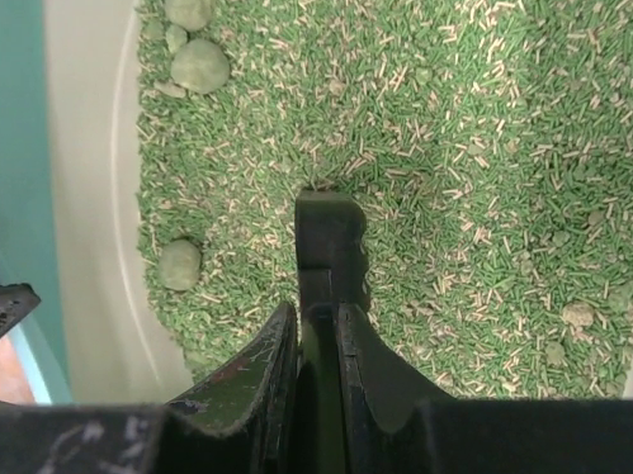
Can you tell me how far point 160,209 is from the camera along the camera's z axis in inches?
12.93

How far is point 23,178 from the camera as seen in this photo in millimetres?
254

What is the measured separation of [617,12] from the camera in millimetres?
217

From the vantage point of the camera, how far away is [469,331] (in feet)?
0.89

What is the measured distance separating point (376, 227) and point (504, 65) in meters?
0.10

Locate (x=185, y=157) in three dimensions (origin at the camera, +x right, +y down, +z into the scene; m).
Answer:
(-0.083, -0.051, 0.323)

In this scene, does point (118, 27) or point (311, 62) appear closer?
point (311, 62)

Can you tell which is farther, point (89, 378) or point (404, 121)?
point (89, 378)

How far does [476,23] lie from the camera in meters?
0.24

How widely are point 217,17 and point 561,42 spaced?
0.20 m

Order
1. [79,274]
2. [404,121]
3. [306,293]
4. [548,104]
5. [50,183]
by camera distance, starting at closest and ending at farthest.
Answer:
[306,293] < [548,104] < [404,121] < [50,183] < [79,274]

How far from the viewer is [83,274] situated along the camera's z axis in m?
0.30

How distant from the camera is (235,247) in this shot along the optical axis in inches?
12.64

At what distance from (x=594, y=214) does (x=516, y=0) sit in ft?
0.36

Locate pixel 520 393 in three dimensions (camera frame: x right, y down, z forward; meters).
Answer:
(0.112, 0.086, 0.265)

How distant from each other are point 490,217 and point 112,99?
23.5 cm

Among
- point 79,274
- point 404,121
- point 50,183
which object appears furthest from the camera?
point 79,274

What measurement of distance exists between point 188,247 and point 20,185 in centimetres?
10.3

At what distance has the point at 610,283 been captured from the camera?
0.774ft

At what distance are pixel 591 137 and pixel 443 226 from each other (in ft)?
0.27

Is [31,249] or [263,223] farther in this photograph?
[263,223]

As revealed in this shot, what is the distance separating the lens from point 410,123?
10.07 inches

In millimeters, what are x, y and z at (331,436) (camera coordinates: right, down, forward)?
(3, 39, 97)
